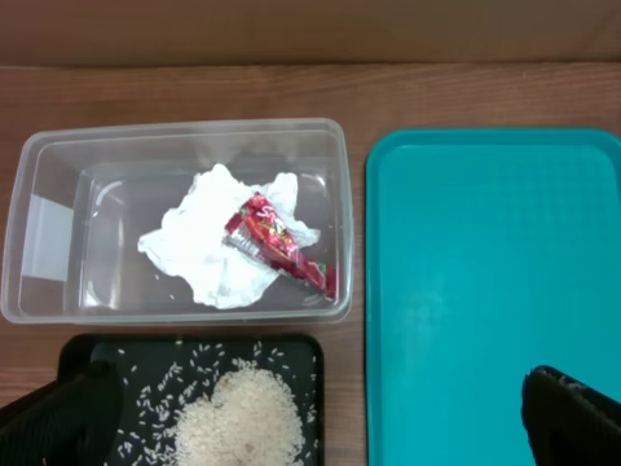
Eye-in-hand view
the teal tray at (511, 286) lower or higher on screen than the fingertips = higher
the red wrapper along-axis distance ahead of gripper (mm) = 313
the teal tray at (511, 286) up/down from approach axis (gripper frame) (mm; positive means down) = 182
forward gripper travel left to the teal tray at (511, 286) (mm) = 316
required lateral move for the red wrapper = left
